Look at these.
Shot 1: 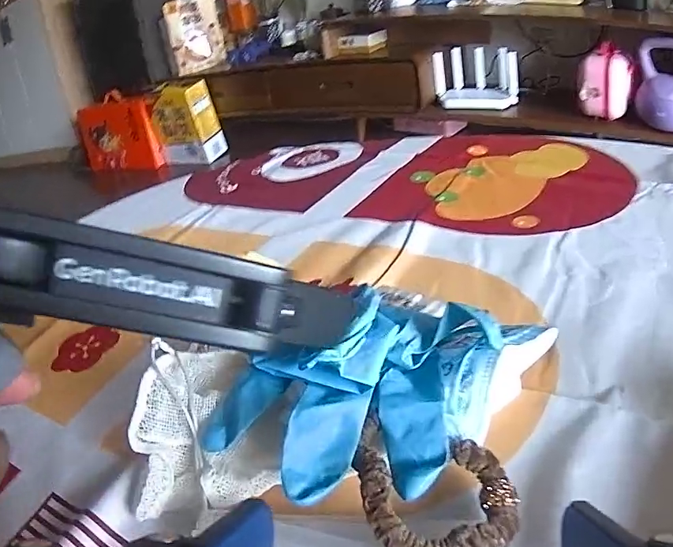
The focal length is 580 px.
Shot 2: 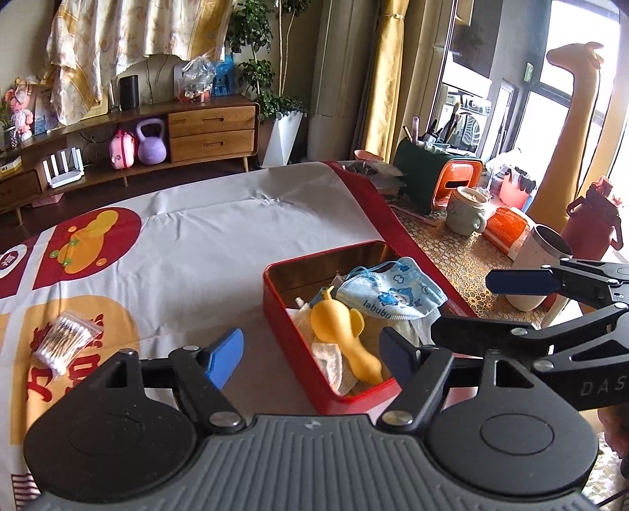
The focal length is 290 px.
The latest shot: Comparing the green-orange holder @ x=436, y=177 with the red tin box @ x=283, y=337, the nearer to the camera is the red tin box.
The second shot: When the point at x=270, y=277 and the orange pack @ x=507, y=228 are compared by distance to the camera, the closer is the point at x=270, y=277.
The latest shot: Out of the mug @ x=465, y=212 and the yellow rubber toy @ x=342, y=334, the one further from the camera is the mug.
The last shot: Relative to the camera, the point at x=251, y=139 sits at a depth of 1.61 m.
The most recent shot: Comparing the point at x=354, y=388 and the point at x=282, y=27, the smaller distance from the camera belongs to the point at x=354, y=388.
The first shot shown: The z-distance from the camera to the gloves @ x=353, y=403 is 0.23 m.
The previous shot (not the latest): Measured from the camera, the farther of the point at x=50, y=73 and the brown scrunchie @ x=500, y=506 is the point at x=50, y=73.
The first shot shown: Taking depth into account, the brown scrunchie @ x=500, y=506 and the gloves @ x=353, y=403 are 0.07 m apart.
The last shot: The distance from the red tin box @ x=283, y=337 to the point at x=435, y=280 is 0.27 m.
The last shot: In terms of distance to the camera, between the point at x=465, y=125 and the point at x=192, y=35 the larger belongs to the point at x=465, y=125.
